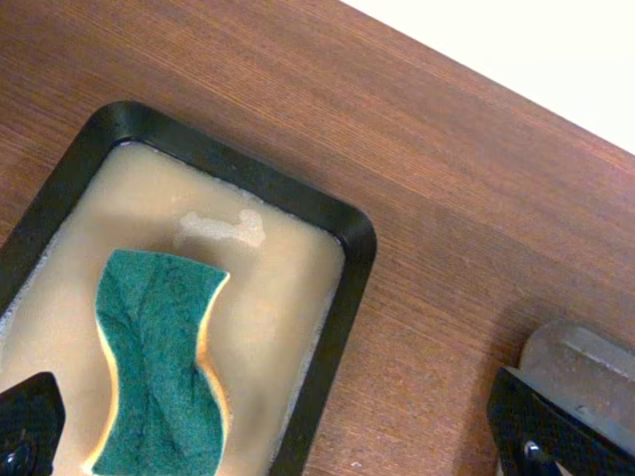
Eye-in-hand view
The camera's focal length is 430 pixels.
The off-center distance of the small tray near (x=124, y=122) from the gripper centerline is 0.10 meters to the left.
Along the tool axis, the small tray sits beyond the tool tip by 0.21 meters.
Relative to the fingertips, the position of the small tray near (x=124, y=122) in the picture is higher.
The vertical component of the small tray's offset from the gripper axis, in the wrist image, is 0.02 meters up.
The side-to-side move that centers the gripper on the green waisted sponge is 0.05 meters to the left.
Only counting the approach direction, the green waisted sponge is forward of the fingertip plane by 0.09 meters.
